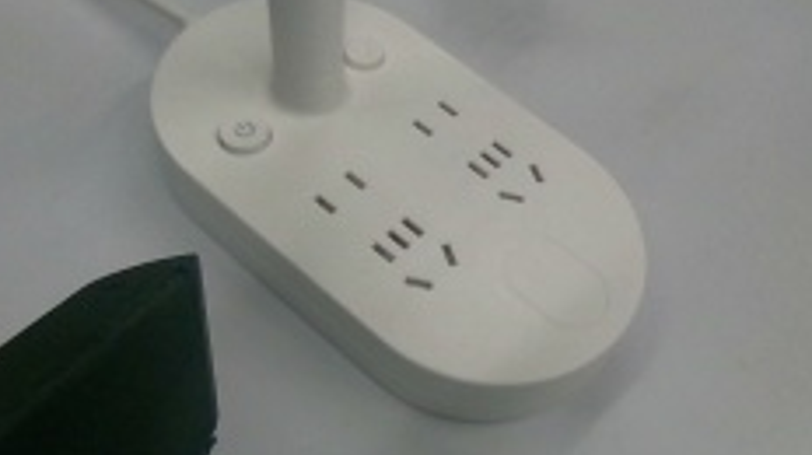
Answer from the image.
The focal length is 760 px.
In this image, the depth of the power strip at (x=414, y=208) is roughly 0.23 m.
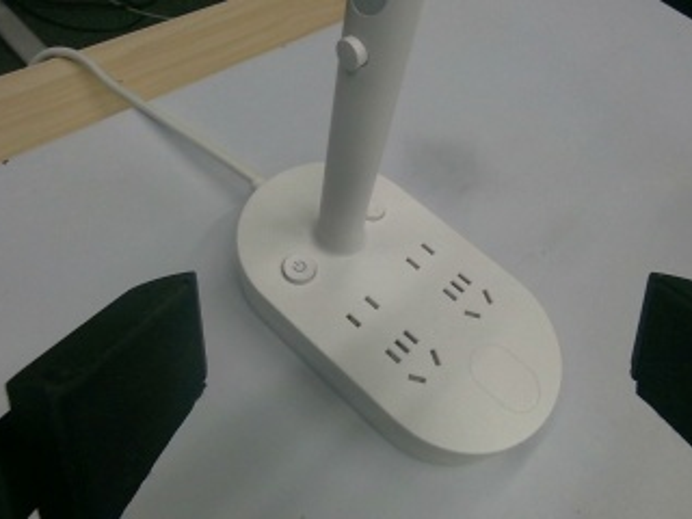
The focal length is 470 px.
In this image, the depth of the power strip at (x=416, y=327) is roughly 0.22 m.
